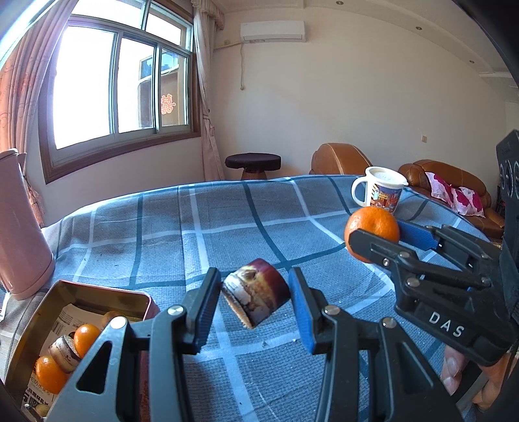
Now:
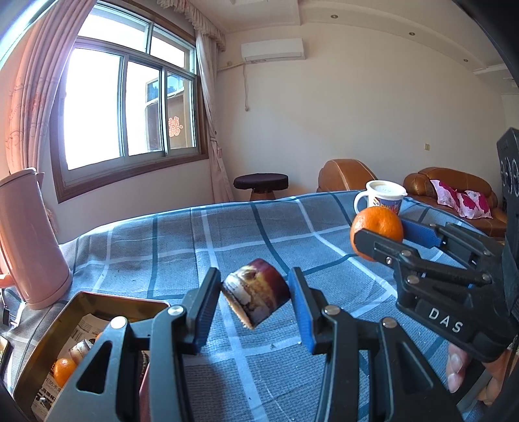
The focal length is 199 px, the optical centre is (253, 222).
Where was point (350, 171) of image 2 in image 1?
[345, 156]
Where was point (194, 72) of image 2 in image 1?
[189, 49]
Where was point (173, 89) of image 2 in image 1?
[168, 66]
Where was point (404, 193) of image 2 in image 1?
[405, 183]
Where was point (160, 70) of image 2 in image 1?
[154, 47]
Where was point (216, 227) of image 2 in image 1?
[205, 207]
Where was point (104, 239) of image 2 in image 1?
[87, 220]
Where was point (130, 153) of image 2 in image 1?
[121, 130]
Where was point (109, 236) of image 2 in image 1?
[92, 217]
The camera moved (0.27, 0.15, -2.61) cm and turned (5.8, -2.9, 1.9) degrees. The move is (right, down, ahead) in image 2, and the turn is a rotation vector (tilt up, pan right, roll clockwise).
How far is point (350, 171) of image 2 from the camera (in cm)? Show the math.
In image 1: (345, 156)
Lens distortion: too large to triangulate
Estimated depth ~ 127.0 cm
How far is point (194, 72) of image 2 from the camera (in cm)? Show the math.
In image 1: (189, 49)
Lens distortion: too large to triangulate
Estimated depth ~ 180.8 cm
